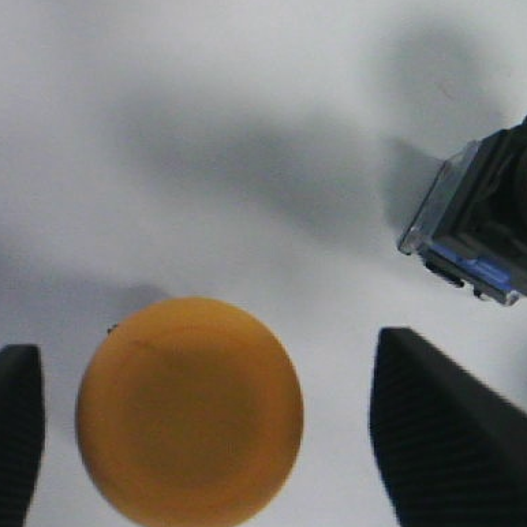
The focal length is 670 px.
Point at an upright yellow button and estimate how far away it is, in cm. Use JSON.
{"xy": [189, 415], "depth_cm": 11.8}
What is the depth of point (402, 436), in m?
0.104
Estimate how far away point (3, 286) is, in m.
0.194
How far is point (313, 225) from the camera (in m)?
0.203
